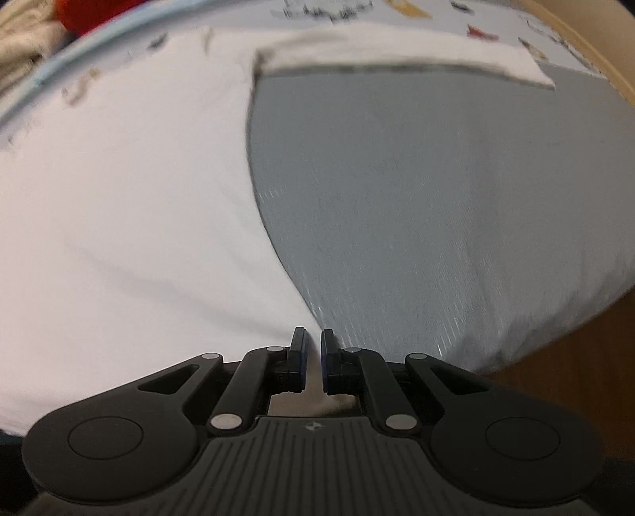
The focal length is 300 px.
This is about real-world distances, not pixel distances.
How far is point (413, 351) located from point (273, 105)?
9.69 inches

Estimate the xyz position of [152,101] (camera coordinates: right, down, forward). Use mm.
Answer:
(-196, -199, 280)

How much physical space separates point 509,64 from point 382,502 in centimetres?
52.0

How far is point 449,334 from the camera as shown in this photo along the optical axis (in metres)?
0.169

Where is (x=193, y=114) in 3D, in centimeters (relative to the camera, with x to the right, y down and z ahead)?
(-12.5, -15.7, 26.1)

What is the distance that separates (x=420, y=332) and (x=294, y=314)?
7.8 cm

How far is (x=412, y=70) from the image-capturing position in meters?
0.279

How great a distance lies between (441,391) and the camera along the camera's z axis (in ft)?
0.220

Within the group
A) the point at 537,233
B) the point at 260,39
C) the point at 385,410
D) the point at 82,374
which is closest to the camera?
the point at 385,410

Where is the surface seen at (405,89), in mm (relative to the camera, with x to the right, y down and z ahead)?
(95, -186, 262)

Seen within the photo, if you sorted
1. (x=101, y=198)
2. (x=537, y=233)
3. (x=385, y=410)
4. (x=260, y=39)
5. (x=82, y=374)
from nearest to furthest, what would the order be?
(x=385, y=410)
(x=82, y=374)
(x=537, y=233)
(x=101, y=198)
(x=260, y=39)

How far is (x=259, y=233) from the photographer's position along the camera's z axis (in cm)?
20.1

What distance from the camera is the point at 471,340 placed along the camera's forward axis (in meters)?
0.166

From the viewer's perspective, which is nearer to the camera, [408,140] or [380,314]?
[380,314]

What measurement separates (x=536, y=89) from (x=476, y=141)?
220 millimetres

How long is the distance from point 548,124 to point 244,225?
1.209 ft

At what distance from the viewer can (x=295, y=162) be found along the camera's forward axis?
0.741 feet

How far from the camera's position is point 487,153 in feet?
0.742

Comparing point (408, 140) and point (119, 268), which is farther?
point (408, 140)

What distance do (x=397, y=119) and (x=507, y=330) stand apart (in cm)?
20.1

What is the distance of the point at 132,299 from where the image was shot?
18.6 cm

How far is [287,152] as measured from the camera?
0.756 ft

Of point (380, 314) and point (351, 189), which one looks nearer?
point (380, 314)
